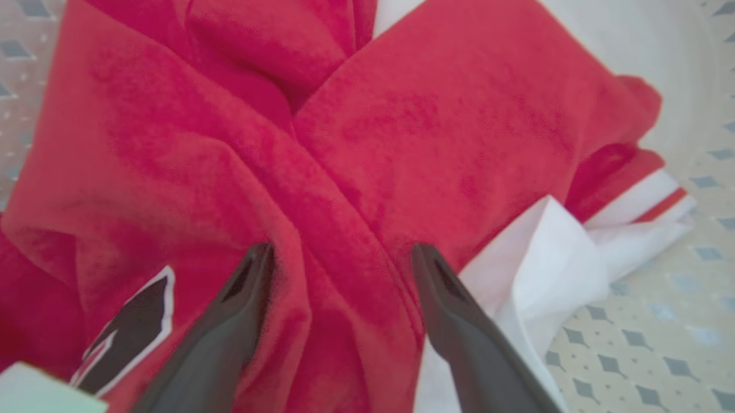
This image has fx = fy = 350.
* **viewer distance to the surface at (257, 51):** 0.12 meters
* **the surface at (265, 11) ↔ the surface at (296, 73) distance:** 0.02 meters
* **the surface at (677, 6) camera distance:** 0.13 meters
* **the surface at (734, 167) distance to camera:** 0.12 meters
* **depth at the surface at (296, 73):** 0.12 meters
* **camera range to the surface at (225, 23):** 0.11 meters
* **the surface at (734, 167) ↔ the surface at (677, 6) distance:** 0.06 meters
